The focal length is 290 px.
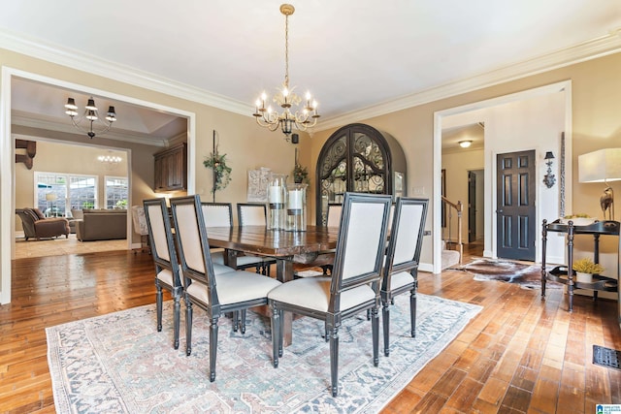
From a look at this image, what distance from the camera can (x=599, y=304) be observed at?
110 inches

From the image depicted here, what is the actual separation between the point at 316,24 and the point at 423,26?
100cm

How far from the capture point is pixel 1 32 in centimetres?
271

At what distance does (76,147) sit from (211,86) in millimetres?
9665

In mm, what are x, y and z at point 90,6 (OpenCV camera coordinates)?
(-1831, -1674, 2385)

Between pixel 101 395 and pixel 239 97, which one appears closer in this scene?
pixel 101 395

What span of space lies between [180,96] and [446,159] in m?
6.73

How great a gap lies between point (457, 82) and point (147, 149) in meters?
6.52

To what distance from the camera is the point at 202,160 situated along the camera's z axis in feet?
14.1

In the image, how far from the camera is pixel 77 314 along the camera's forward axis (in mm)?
2561

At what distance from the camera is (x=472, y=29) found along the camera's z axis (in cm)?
269

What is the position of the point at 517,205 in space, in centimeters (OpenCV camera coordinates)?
(381, -4, 526)

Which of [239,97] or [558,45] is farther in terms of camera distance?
[239,97]

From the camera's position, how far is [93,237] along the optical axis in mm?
7793

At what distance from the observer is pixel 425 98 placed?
4.20 meters

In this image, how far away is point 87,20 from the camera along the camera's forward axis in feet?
8.44

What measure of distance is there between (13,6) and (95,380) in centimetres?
305

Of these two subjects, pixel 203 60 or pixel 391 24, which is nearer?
pixel 391 24

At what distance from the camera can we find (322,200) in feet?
16.6

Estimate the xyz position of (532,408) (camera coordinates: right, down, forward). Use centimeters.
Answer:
(106, 96, 137)

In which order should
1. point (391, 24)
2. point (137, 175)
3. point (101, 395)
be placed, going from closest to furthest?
point (101, 395) → point (391, 24) → point (137, 175)

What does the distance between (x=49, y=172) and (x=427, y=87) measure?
12.4 metres

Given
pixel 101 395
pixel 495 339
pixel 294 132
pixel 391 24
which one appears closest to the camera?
pixel 101 395
